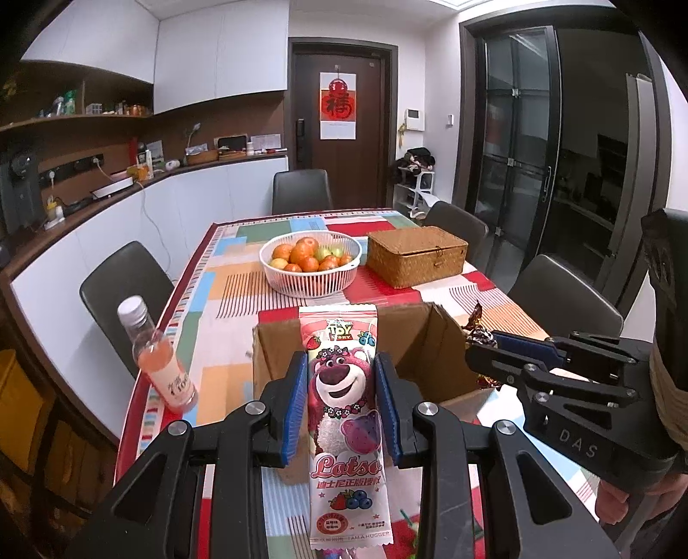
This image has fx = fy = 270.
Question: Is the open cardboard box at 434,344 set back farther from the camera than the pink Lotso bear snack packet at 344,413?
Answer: Yes.

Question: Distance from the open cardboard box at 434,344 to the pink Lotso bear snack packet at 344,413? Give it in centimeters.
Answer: roughly 27.1 centimeters

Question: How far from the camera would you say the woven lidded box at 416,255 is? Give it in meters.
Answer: Around 0.608 meters.

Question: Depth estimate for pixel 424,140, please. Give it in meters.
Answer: Somewhere near 2.106 meters.

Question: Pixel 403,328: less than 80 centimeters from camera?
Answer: Yes.

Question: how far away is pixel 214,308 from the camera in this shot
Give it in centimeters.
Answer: About 57.0 centimeters.

